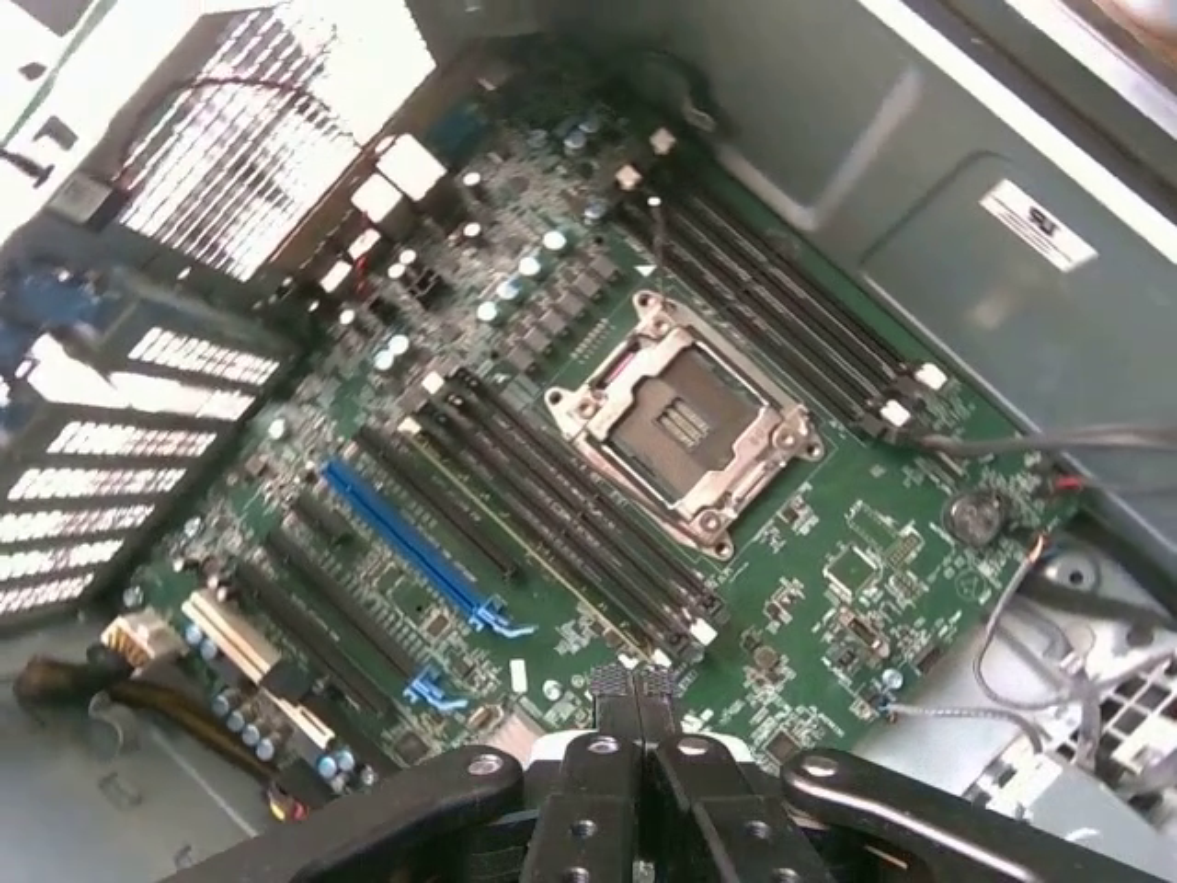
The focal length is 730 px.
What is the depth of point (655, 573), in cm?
30.3
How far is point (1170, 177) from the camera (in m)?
0.152
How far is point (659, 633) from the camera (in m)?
0.302
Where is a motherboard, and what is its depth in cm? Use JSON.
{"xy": [594, 427], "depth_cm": 30.4}
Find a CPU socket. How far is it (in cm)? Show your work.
Pixel: (675, 418)
Opposite edges: (609, 356), (760, 491)
Span in pixels = √((760 - 609)² + (491 - 356)²) = 203 px
Real span ≈ 8.4 cm
Distance = focal length × real span / span in pixels = 730 × 8.4 / 203 = 30.2 cm
